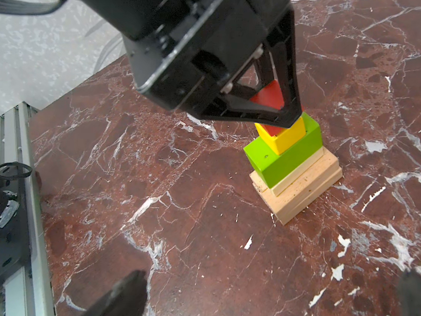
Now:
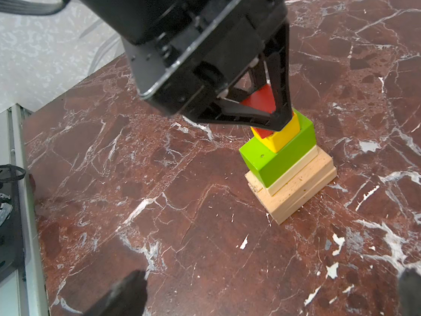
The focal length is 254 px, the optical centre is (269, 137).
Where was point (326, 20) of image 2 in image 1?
[332, 18]
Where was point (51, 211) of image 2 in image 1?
[57, 208]
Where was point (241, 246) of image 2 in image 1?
[245, 247]
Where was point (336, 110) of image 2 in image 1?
[341, 110]
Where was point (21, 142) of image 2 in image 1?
[28, 139]
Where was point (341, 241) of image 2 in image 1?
[347, 242]
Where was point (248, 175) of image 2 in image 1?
[252, 175]
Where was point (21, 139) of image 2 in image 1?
[28, 137]
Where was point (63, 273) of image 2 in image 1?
[69, 270]
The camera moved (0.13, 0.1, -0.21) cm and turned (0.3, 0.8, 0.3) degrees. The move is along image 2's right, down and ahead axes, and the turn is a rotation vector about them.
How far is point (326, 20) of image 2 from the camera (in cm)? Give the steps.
Match in image 1: (332, 18)
Lens distortion: small, but non-square pixels can throw off triangulation
Estimated depth ≈ 43.6 cm
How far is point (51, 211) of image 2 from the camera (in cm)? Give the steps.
Match in image 1: (57, 208)
Lens distortion: small, but non-square pixels can throw off triangulation
Estimated depth ≈ 33.6 cm
